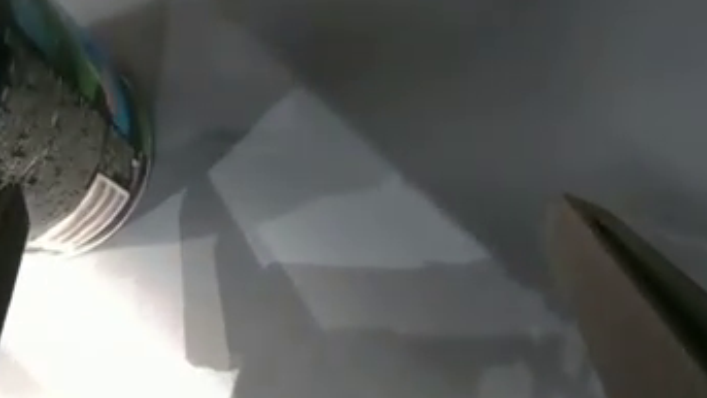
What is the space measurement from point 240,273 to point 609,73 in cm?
13.4

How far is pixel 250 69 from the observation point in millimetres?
232

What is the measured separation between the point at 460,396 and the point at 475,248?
0.155ft

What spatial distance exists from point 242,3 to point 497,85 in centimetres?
9.1

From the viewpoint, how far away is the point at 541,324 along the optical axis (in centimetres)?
22.0

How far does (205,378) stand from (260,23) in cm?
12.2

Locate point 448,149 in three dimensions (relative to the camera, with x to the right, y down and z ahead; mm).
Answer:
(30, -16, 230)

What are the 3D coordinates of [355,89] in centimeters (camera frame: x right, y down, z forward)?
(0.0, -3.7, 23.2)

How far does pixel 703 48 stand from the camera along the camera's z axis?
0.763ft

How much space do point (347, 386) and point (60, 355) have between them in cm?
9.3

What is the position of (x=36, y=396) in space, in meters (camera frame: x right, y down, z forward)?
(-0.102, 0.064, 0.200)

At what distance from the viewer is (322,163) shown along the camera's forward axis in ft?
0.747

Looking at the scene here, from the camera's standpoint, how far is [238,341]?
0.213 metres

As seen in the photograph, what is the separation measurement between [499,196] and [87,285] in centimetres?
13.7

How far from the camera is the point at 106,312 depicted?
0.209 metres

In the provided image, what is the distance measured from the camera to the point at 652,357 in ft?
0.332

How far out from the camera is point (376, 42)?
9.21 inches

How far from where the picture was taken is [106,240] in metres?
0.213
